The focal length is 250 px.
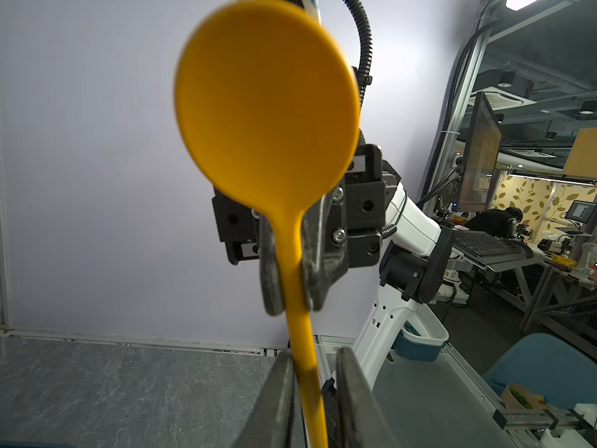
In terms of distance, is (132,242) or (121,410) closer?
(121,410)

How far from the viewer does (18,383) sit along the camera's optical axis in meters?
0.508

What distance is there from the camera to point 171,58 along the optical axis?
21.62 inches

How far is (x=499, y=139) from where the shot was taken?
0.700m

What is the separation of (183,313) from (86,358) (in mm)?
202

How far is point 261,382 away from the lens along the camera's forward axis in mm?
607

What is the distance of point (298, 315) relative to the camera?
78 millimetres

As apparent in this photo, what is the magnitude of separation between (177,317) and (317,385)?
703mm

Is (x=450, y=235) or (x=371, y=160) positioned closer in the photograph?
(x=371, y=160)

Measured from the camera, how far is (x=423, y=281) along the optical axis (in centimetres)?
40.7

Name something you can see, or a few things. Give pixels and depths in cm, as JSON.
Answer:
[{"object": "spoon", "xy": [265, 105], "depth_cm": 5.5}]

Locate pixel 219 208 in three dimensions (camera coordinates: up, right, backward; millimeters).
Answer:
(9, -47, -155)

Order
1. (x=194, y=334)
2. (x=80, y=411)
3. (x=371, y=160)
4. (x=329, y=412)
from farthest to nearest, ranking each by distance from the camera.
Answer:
(x=194, y=334) > (x=80, y=411) > (x=371, y=160) > (x=329, y=412)

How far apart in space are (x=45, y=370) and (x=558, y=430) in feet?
3.957

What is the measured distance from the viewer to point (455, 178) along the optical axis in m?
0.491

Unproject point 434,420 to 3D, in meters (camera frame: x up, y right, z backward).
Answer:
(-0.435, 0.323, -0.587)

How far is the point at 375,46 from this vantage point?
0.585m

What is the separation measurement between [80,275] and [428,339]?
0.939 meters
